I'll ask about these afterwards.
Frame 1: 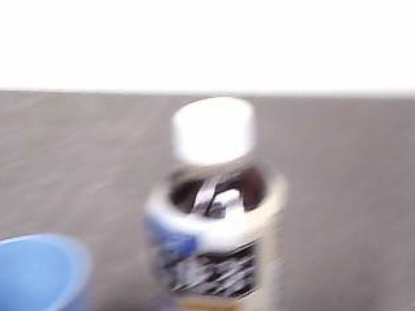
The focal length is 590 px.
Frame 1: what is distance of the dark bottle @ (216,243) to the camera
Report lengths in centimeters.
24.3 cm

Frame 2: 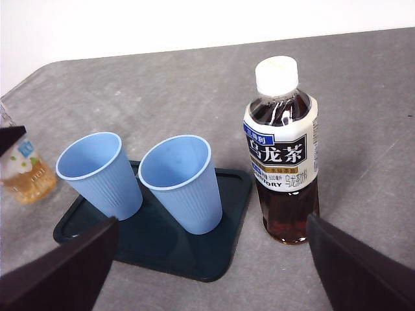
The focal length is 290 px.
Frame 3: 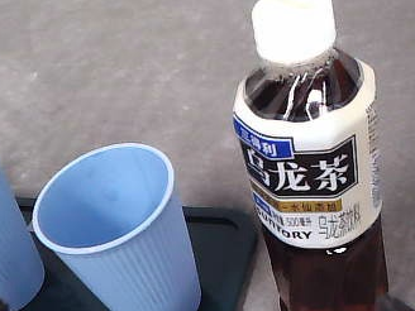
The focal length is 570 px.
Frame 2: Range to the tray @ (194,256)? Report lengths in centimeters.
34.6 cm

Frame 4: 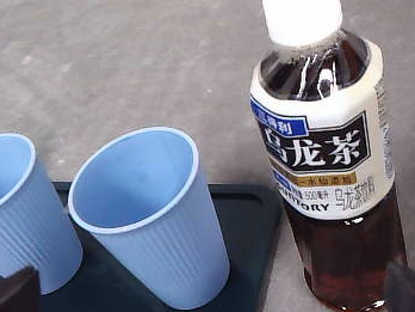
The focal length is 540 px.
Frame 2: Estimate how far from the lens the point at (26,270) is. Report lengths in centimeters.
8.0 cm

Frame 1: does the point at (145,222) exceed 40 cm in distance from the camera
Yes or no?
yes

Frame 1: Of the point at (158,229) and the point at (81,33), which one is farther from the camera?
the point at (81,33)

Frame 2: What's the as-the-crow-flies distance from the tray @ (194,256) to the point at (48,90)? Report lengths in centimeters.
68.8 cm

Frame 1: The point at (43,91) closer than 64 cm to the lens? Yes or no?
no

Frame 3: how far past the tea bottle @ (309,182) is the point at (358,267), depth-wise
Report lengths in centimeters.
4.5 cm

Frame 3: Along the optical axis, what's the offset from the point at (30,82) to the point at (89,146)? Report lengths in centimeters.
-10.8 cm

